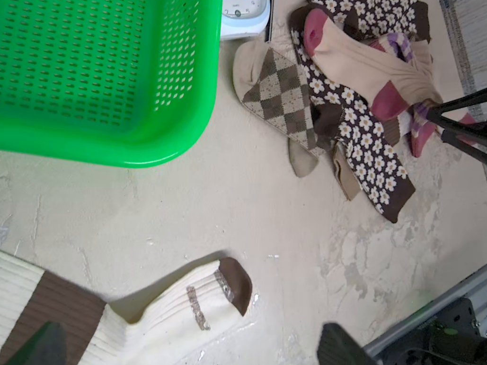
[request] Seen by the camera, which item is not farther right, the cream sock near (81, 316) or the argyle sock near (283, 94)?
[A] the argyle sock
[B] the cream sock
[reply] B
[request] Would the cream sock near (81, 316) be in the half of this photo touching the neighbouring image if the neighbour went on the left?
[A] no
[B] yes
[reply] B
[request] A horizontal line sweeps down the photo from the top edge. Which of the argyle sock near (283, 94) or the cream sock near (81, 316) does it touch first?
[A] the cream sock
[B] the argyle sock
[reply] B
